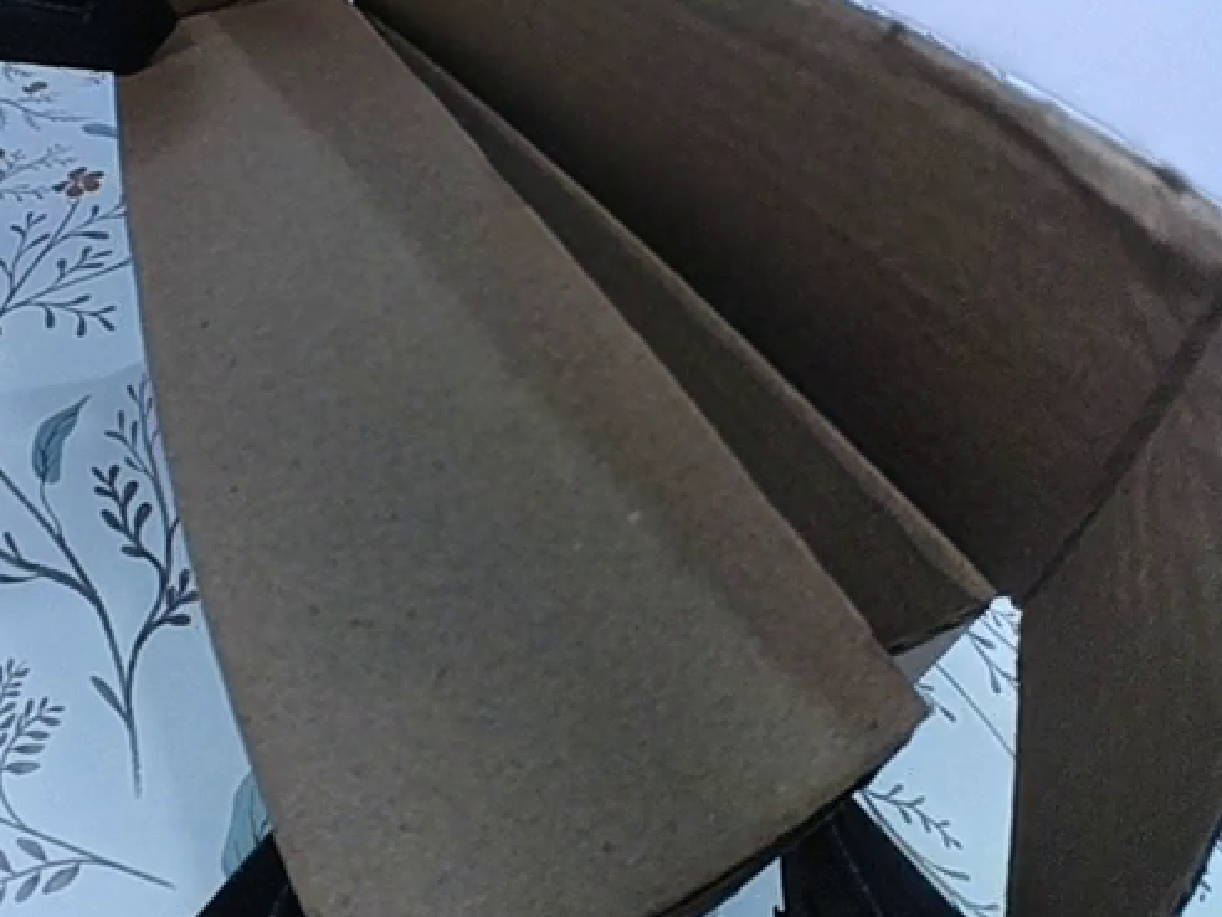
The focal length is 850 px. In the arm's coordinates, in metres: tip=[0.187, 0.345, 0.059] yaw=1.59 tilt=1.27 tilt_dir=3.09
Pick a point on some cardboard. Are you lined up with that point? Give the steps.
Cardboard: at (669, 451)
Where the gripper would land, going straight down: (569, 809)
Gap right in the image ≈ 0.002 m
Gap up in the image ≈ 0.025 m
Image right, in the arm's axes = (cos(yaw), sin(yaw)) = (cos(1.59), sin(1.59)) = (-0.019, 1.000)
Image up, in the arm's axes = (-sin(yaw), cos(yaw)) = (-1.000, -0.019)
Move = gap right · image right + gap up · image up = 0.002 · (-0.019, 1.000) + 0.025 · (-1.000, -0.019) = (-0.025, 0.002) m
Goal = tip + move = (0.187, 0.345) + (-0.025, 0.002) = (0.162, 0.347) m
Distance to move = √((-0.025)² + 0.002²) = 0.025 m
Lined up (within 0.02 m)? 0.025 ≥ 0.02, so no
